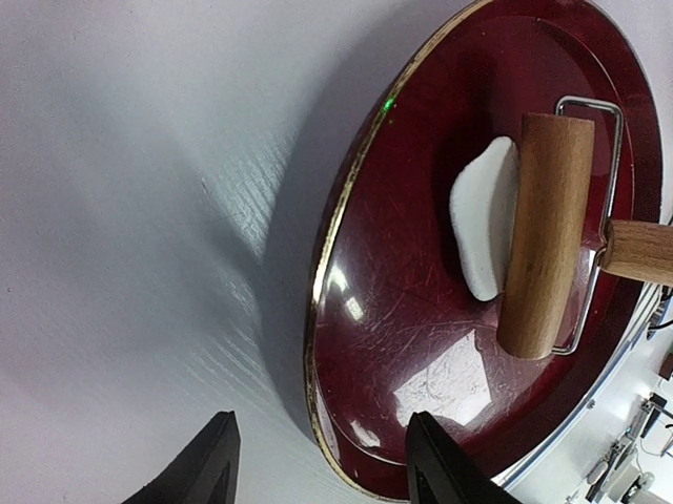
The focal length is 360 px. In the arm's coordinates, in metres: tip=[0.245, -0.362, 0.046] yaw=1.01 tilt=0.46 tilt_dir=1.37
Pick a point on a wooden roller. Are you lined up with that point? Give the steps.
Wooden roller: pixel (547, 231)
Where the gripper would land: (279, 349)
Offset right in the picture ≈ 0.092 m
Offset up in the picture ≈ 0.047 m
Picture right, in the arm's axes = (cos(yaw), sin(yaw)) = (cos(1.01), sin(1.01)) = (0.532, 0.847)
Picture up, in the arm's axes = (-sin(yaw), cos(yaw)) = (-0.847, 0.532)
Move = offset right · picture right + offset up · picture up = 0.092 · (0.532, 0.847) + 0.047 · (-0.847, 0.532) = (0.009, 0.103) m
Target = tip + move = (0.245, -0.362) + (0.009, 0.103) = (0.254, -0.259) m
Distance to move = √(0.009² + 0.103²) = 0.103 m
Lined up (within 0.02 m)? 0.103 ≥ 0.02, so no
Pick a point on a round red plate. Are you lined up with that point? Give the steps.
Round red plate: pixel (400, 347)
Where the gripper would land: (279, 349)
Offset right in the picture ≈ 0.053 m
Offset up in the picture ≈ -0.011 m
Picture right, in the arm's axes = (cos(yaw), sin(yaw)) = (cos(1.01), sin(1.01)) = (0.532, 0.847)
Picture up, in the arm's axes = (-sin(yaw), cos(yaw)) = (-0.847, 0.532)
Move = offset right · picture right + offset up · picture up = 0.053 · (0.532, 0.847) + (-0.011) · (-0.847, 0.532) = (0.038, 0.039) m
Target = tip + move = (0.245, -0.362) + (0.038, 0.039) = (0.283, -0.323) m
Distance to move = √(0.038² + 0.039²) = 0.054 m
Lined up (within 0.02 m)? 0.054 ≥ 0.02, so no
